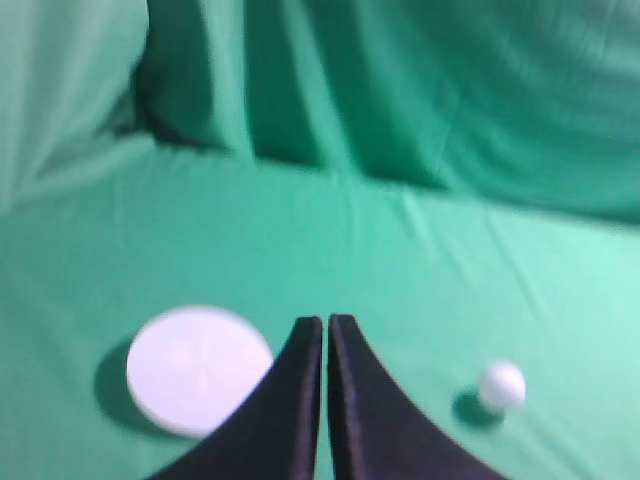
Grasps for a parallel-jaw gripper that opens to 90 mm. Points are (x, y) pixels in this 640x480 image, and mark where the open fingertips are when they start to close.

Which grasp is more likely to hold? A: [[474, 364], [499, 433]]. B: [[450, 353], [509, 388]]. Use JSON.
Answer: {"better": "A", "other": "finger_hits_object"}

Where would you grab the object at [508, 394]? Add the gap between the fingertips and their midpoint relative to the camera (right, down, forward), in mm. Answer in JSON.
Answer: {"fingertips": [[466, 378], [526, 419]], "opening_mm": 57, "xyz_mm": [154, 154, 436]}

